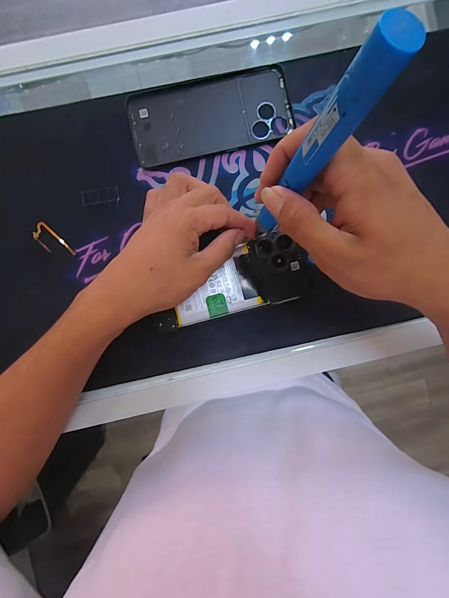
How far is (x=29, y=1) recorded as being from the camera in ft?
4.116

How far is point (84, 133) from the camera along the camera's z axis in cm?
29.1

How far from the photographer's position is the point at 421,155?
0.303 meters

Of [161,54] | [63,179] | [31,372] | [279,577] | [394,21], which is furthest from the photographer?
[161,54]

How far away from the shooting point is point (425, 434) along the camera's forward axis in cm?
134.4

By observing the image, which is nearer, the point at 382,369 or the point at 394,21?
the point at 394,21

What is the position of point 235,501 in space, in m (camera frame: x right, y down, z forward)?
(0.007, 0.136, 0.191)

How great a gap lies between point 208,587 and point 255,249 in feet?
0.825

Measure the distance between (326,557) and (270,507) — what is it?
4.0cm

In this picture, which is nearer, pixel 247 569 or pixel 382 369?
pixel 247 569

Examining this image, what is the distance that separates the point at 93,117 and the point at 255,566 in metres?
0.387

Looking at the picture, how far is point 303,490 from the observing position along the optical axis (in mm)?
192

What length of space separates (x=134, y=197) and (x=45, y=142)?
10.4 cm

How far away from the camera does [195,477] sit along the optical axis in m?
0.215

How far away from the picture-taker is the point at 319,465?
0.691 ft

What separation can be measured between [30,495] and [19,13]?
1985mm

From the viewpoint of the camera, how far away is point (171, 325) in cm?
29.3

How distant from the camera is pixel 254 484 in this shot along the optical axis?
20.4 cm

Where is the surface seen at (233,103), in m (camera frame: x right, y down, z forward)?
(0.009, -0.205, 0.299)

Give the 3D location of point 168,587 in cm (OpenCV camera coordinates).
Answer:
(-2.9, 14.9, 14.8)

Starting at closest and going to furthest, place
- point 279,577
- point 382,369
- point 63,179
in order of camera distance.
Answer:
1. point 279,577
2. point 63,179
3. point 382,369

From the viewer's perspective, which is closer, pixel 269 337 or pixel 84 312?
pixel 84 312

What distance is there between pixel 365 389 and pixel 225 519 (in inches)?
54.62
